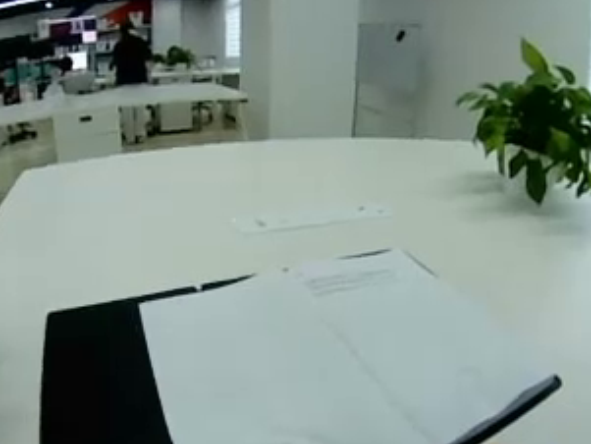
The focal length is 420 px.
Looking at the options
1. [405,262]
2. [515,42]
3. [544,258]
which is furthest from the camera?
[515,42]

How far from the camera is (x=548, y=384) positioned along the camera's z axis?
0.349 m

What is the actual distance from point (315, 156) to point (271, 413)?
85.5cm

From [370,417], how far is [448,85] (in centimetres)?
325.2

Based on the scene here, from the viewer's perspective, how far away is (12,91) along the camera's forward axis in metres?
4.481

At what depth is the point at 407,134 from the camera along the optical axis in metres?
3.564

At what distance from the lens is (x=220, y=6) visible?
6428 mm

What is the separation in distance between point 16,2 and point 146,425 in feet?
23.476

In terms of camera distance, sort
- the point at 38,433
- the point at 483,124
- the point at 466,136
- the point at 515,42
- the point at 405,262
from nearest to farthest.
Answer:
the point at 38,433 → the point at 405,262 → the point at 483,124 → the point at 515,42 → the point at 466,136

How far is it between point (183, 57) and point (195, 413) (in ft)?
19.157

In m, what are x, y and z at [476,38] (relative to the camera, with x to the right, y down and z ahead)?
(1.395, -1.409, 2.708)

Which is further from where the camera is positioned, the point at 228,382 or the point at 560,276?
the point at 560,276

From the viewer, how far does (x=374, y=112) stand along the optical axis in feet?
12.751

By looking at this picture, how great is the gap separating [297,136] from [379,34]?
4.427 feet

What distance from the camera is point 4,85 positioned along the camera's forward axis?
14.542ft

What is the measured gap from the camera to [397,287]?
49.1 cm

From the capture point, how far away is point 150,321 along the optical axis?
41.3cm

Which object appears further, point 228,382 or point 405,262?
point 405,262

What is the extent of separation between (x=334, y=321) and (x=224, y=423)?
16.9 centimetres

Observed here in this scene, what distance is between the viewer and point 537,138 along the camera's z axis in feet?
2.653

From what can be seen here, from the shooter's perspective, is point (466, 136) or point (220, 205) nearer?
point (220, 205)

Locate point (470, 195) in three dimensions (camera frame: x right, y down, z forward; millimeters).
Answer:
(405, -69, 898)

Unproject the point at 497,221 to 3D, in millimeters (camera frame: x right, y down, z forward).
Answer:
(409, -12, 763)
